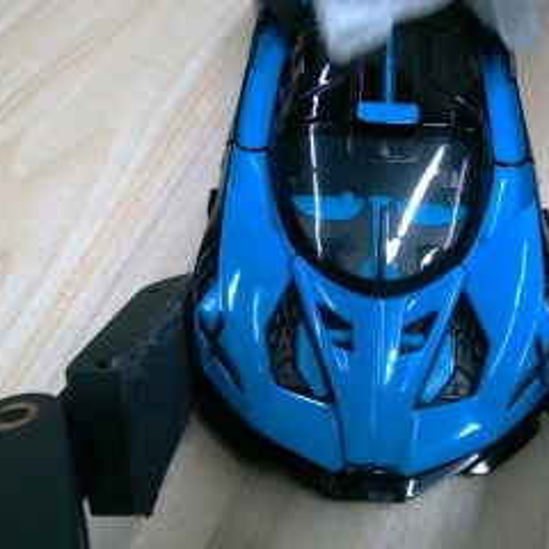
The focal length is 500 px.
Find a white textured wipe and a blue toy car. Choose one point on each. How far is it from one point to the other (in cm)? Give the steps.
White textured wipe: pixel (357, 21), depth ~ 9.0 cm
Blue toy car: pixel (378, 312), depth ~ 7.5 cm
Gap in the image plane ~ 5.2 cm
Depth gap = 9.0 - 7.5 = 1.5 cm
Distance = sqrt(gap in the image plane**2 + depth gap**2) = sqrt(5.2**2 + 1.5**2) = 5.4 cm
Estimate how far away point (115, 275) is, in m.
0.115
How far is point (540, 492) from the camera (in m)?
0.094
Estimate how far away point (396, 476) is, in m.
0.080
